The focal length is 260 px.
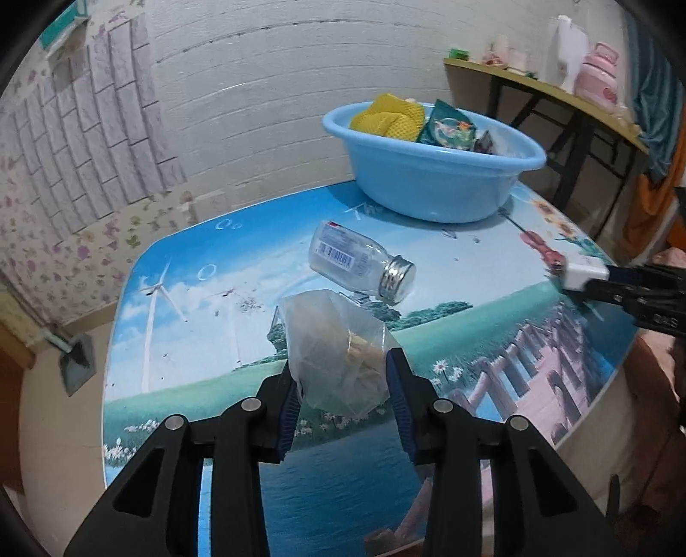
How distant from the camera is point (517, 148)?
24.4cm

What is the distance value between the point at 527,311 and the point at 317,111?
0.748 metres

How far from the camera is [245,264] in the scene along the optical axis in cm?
23.6

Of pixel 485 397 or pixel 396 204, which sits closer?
pixel 485 397

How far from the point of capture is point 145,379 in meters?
0.156

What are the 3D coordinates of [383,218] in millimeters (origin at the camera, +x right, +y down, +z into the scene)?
(42, -71, 269)

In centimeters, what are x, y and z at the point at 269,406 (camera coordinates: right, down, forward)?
(-2.4, 3.9, 7.7)

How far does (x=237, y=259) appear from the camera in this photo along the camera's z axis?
0.241 m

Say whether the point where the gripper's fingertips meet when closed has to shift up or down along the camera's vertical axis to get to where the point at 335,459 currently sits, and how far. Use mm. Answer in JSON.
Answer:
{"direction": "down", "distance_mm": 62}

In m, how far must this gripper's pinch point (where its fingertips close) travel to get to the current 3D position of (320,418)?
0.047

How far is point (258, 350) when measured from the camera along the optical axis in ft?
0.571

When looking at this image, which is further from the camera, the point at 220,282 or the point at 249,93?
the point at 249,93

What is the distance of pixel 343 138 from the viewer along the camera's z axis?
19.9 cm

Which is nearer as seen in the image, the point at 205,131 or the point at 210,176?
the point at 205,131

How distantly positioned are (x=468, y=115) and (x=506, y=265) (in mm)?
250

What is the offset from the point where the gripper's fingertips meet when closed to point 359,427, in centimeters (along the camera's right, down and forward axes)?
(0.9, 4.7, 0.5)

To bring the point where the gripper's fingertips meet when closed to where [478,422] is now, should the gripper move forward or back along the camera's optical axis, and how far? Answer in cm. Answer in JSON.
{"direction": "back", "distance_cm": 6.2}

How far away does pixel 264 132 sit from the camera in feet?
2.109

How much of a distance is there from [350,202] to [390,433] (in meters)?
0.246

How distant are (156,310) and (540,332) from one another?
0.336m

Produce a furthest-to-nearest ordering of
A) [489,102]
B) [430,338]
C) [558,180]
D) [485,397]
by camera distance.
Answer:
[558,180], [489,102], [430,338], [485,397]

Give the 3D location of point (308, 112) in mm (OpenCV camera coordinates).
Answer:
(-104, -506, 642)

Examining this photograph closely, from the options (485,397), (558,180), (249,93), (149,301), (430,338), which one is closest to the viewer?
(485,397)

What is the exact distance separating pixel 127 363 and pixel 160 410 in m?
0.066

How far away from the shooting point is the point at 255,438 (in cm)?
6.5

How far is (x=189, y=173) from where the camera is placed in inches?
25.19

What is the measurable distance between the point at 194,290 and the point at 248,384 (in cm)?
11.6
